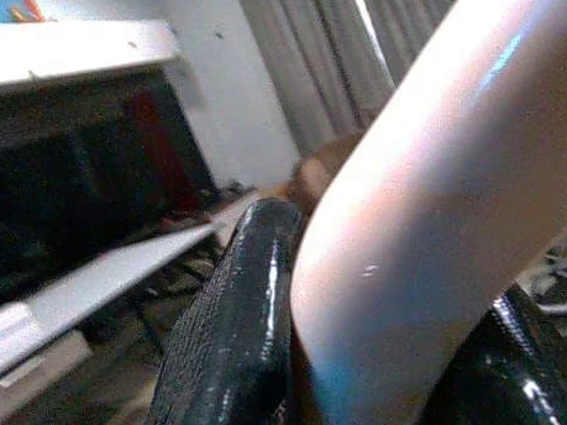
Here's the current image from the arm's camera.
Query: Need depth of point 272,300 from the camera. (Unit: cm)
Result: 6.3 centimetres
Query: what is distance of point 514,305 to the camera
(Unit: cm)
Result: 6.4 centimetres
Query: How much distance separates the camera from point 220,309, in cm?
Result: 6.2 centimetres
